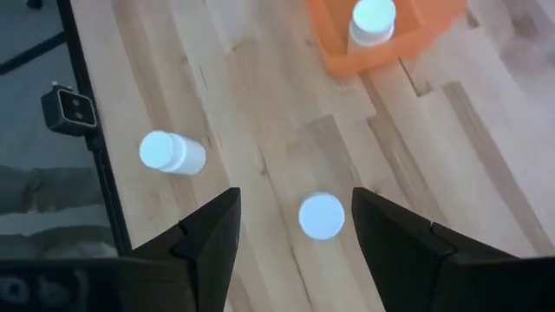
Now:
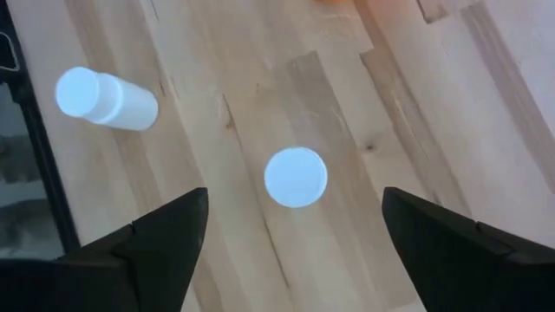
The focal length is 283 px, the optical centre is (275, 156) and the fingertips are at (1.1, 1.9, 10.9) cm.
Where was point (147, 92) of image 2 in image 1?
[199, 145]
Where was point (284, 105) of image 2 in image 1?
[308, 156]
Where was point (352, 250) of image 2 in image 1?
[364, 277]
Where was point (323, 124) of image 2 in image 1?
[338, 172]
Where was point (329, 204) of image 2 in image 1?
[345, 238]
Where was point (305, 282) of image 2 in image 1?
[326, 302]
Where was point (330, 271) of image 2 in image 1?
[346, 294]
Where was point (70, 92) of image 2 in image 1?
[151, 149]
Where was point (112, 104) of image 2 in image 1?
[179, 158]
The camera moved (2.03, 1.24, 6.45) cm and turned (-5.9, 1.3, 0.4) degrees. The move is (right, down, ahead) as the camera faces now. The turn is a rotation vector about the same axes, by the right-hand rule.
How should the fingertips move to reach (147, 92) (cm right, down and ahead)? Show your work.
Match in image 1: (199, 145)
Lens distortion: small
With the camera's turn undone = (199, 145) rotated by (5.9, -1.3, -0.4) degrees = (191, 116)
Parallax in x = 191 - 147 = 44 px
Pixels from centre = 191 - 275 = -84 px
Depth = (focal length × move right - pixels from centre × move ahead) / parallax = (283 × 2.03 - (-84) × 6.45) / 44 = (574.49 - (-541.8)) / 44 = 1116.29 / 44 = 25.4 cm
Right of the camera = (x - centre x) × depth / focal length = (147 - 275) × 25.4 / 283 = -11.5 cm
Down from the camera = (y - centre y) × depth / focal length = (92 - 156) × 25.4 / 283 = -5.7 cm
From the fingertips = (right, down, depth) - fingertips = (-11.5, -5.7, 25.4) - (1.1, 1.9, 10.9) = (-12.6, -7.6, 14.5) cm
If I closed now, would that point be between the fingertips? no
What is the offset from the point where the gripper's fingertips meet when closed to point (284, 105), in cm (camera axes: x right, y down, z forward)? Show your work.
Match in image 1: (308, 156)
Lens distortion: small
With the camera's turn undone = (308, 156) rotated by (5.9, -1.3, -0.4) degrees = (302, 127)
Parallax in y = 127 - 105 = 22 px
Pixels from centre = 127 - 156 = -29 px
Depth = (focal length × move down - pixels from centre × move ahead) / parallax = (283 × 1.24 - (-29) × 6.45) / 22 = (350.92 - (-187.05)) / 22 = 537.97 / 22 = 24.5 cm
Right of the camera = (x - centre x) × depth / focal length = (284 - 275) × 24.5 / 283 = 0.8 cm
Down from the camera = (y - centre y) × depth / focal length = (105 - 156) × 24.5 / 283 = -4.4 cm
From the fingertips = (right, down, depth) - fingertips = (0.8, -4.4, 24.5) - (1.1, 1.9, 10.9) = (-0.3, -6.3, 13.6) cm
If I closed now, would that point be between the fingertips? no
